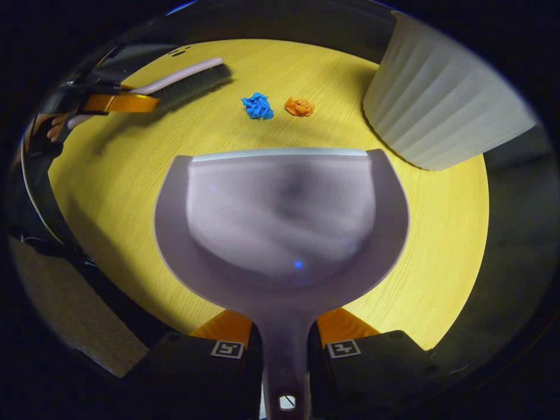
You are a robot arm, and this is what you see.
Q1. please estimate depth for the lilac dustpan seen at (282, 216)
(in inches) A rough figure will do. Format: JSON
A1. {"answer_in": 7}

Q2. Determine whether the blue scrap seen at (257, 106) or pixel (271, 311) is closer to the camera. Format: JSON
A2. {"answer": "pixel (271, 311)"}

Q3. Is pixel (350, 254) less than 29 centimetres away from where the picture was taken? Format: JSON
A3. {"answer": true}

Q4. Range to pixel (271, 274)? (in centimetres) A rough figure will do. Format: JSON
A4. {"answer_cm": 15}

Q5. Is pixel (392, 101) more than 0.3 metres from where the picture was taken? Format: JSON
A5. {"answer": false}

